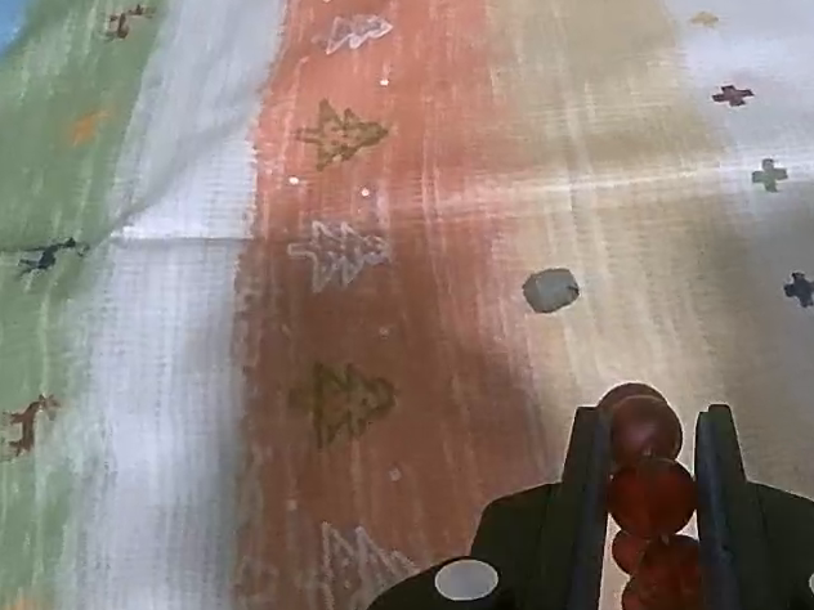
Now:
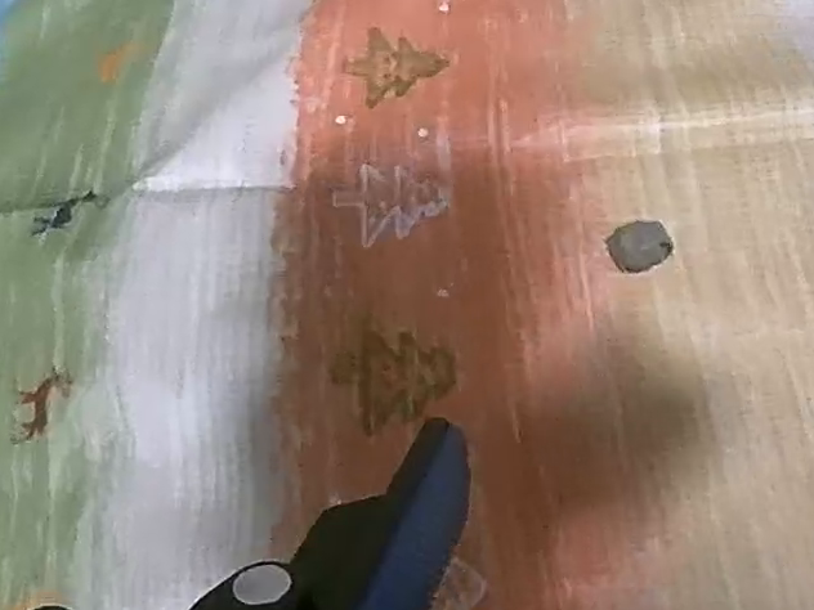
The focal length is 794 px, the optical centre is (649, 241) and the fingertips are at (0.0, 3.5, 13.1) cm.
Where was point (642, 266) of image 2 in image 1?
[553, 307]
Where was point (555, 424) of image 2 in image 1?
[479, 443]
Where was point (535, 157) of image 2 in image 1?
[462, 215]
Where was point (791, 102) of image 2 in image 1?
[687, 164]
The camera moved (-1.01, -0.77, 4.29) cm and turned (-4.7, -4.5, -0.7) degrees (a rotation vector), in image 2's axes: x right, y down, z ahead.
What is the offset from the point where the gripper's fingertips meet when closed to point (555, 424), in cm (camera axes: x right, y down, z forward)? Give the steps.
Match in image 1: (479, 443)
Lens distortion: too large to triangulate
Estimated depth: about 23.5 cm
Right of the camera = (x - centre x) * depth / focal length = (555 - 649) * 23.5 / 794 = -2.8 cm
Down from the camera = (y - centre y) * depth / focal length = (424 - 241) * 23.5 / 794 = 5.4 cm
From the fingertips = (right, down, depth) - fingertips = (-2.8, 5.4, 23.5) - (0.0, 3.5, 13.1) = (-2.8, 1.9, 10.4) cm
Is that point where the fingertips would close? no
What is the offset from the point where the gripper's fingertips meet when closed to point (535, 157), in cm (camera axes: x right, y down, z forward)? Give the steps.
Match in image 1: (462, 215)
Lens distortion: small
With the camera's turn undone = (462, 215) rotated by (4.7, 4.5, 0.7) degrees = (527, 148)
Parallax in y = 148 - 157 = -9 px, too small to triangulate
Estimated depth: about 28.5 cm
Right of the camera = (x - centre x) * depth / focal length = (535 - 649) * 28.5 / 794 = -4.1 cm
Down from the camera = (y - centre y) * depth / focal length = (157 - 241) * 28.5 / 794 = -3.0 cm
From the fingertips = (right, down, depth) - fingertips = (-4.1, -3.0, 28.5) - (0.0, 3.5, 13.1) = (-4.1, -6.5, 15.4) cm
Is that point where the fingertips would close? no
